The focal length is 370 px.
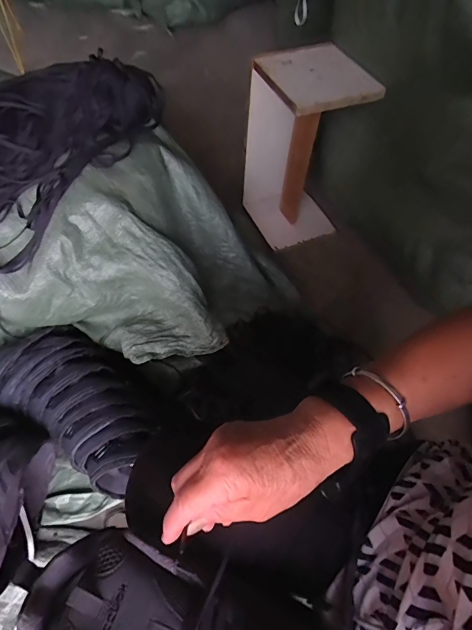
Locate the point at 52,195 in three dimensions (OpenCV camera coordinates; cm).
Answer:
(-30.3, -19.7, 61.7)

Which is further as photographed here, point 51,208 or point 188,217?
point 188,217

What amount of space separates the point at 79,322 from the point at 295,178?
0.699 m

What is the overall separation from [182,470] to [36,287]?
0.490 m

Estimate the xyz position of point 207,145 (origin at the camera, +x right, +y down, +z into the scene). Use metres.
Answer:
(-0.148, -0.873, 1.933)

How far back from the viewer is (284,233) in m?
1.191

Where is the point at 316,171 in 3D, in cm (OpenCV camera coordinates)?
(23.0, -40.9, 106.8)

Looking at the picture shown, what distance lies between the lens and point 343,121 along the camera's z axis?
2.894ft

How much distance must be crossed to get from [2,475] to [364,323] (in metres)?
0.882

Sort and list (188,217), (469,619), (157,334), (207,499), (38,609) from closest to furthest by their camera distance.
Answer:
(469,619) < (207,499) < (38,609) < (157,334) < (188,217)

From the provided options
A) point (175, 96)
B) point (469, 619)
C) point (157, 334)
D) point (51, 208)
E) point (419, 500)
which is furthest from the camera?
point (175, 96)

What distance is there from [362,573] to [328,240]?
33.44 inches

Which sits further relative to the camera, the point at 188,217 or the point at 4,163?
the point at 188,217

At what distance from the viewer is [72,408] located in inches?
25.21

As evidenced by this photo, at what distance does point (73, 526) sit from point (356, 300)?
2.754 feet

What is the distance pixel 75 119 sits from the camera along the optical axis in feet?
2.117

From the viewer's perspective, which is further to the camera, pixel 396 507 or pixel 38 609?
pixel 396 507

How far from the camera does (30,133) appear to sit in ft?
2.061

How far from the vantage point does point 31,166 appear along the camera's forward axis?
0.642m

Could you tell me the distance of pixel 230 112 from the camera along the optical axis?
5.711 feet

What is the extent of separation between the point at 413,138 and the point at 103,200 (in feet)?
2.106

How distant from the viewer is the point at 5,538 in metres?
0.500

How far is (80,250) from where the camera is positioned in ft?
2.076
